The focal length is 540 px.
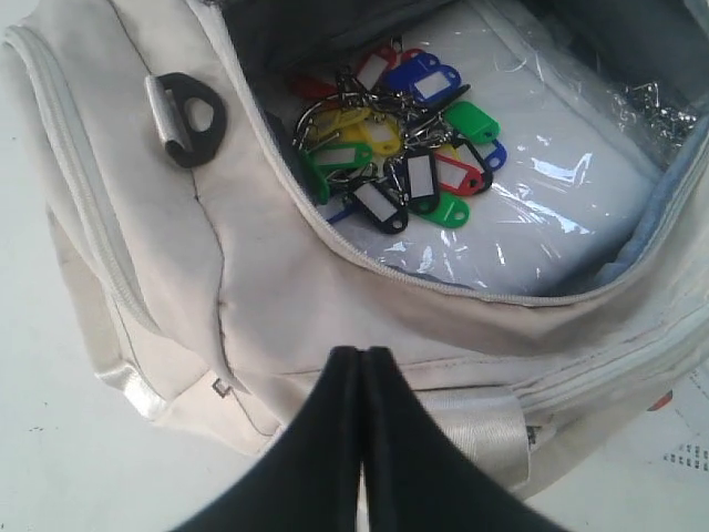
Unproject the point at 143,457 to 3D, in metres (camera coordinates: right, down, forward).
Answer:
(-0.130, 0.134, 0.342)

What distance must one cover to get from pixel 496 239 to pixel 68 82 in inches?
10.45

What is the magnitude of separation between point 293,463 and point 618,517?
0.975 feet

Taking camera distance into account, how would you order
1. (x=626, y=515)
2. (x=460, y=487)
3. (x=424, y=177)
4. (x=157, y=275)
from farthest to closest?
(x=424, y=177)
(x=626, y=515)
(x=157, y=275)
(x=460, y=487)

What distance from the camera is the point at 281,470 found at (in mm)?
72

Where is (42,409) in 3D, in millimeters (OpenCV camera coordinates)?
(-204, 110, 362)

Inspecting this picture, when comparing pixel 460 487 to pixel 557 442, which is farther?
pixel 557 442

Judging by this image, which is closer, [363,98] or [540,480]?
[540,480]

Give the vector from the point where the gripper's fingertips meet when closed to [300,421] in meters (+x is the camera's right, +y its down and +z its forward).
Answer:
(-0.010, -0.004, -0.034)

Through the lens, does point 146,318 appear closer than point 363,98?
Yes

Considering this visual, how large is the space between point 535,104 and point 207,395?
303 millimetres

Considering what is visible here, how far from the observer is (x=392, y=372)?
10.2 centimetres

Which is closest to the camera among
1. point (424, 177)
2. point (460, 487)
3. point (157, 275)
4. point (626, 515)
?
point (460, 487)

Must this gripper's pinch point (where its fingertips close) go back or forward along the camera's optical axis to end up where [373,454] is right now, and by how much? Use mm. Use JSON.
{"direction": "back", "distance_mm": 40}

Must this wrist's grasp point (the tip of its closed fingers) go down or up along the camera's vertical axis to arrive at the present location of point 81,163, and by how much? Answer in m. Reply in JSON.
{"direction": "up", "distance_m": 0.059}

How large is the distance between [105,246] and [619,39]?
0.366 m

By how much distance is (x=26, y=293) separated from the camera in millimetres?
407

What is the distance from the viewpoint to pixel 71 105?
0.642 feet

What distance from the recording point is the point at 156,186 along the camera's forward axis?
194 millimetres

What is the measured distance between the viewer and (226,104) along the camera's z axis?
20.9 cm

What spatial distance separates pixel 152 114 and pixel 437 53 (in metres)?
0.290

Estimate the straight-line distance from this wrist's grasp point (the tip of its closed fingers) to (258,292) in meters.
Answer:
0.074

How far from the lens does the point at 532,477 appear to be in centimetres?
30.6

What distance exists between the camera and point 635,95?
391 mm

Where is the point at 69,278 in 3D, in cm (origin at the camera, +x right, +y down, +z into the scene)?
(-18.4, 2.4, 35.7)

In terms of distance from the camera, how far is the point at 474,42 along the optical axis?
0.438 m

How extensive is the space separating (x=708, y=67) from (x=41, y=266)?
47.5 cm
